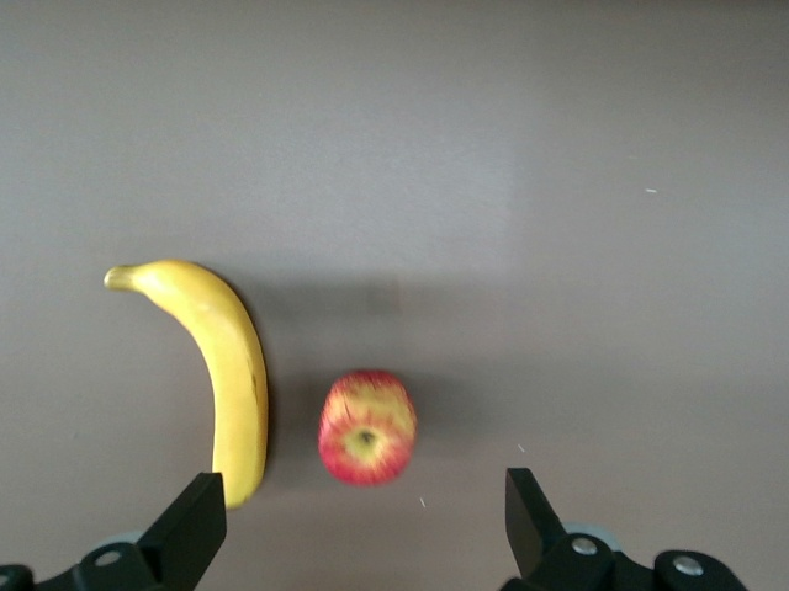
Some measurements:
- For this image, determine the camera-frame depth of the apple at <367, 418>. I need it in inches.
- 12.1 inches.
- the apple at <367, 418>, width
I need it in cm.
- 6.3 centimeters.
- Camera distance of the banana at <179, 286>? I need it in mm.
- 321 millimeters.
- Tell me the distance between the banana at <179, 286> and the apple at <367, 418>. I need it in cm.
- 15.5 centimeters.
